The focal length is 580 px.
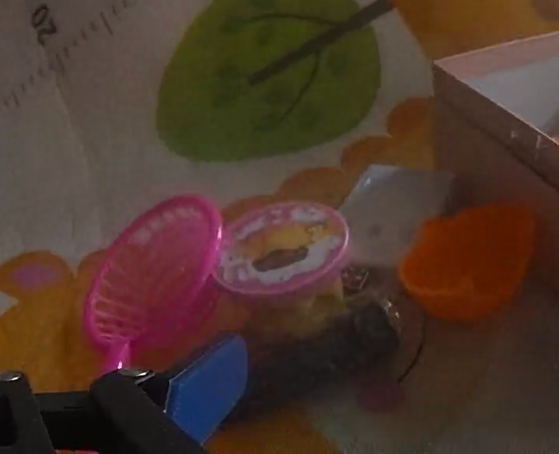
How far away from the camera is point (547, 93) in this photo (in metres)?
0.299

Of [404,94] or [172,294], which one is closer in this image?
[172,294]

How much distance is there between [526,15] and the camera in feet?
1.184

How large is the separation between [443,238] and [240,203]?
5.59 inches

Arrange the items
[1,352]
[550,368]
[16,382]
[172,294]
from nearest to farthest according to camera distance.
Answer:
1. [16,382]
2. [550,368]
3. [172,294]
4. [1,352]

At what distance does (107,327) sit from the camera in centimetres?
24.0

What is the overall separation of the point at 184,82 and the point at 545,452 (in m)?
0.328

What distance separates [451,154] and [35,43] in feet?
1.099

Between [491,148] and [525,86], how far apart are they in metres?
0.077

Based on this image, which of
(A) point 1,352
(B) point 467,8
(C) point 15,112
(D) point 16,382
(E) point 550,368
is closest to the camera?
(D) point 16,382

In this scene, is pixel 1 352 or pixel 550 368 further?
pixel 1 352

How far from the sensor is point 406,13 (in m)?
0.372

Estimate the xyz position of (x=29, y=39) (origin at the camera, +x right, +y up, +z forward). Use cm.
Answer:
(-20.9, 14.6, 42.4)

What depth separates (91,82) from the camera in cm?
41.3

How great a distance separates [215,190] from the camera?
1.184 ft

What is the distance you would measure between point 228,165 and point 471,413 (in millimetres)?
239

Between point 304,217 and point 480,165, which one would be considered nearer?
point 304,217

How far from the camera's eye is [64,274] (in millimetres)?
308

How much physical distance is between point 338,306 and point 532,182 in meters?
0.092

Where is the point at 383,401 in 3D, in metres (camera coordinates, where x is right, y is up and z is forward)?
(0.037, -0.065, 0.206)

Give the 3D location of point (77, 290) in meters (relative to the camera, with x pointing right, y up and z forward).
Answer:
(-0.108, -0.034, 0.294)

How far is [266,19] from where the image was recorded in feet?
1.267

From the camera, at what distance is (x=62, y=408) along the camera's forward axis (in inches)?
3.61
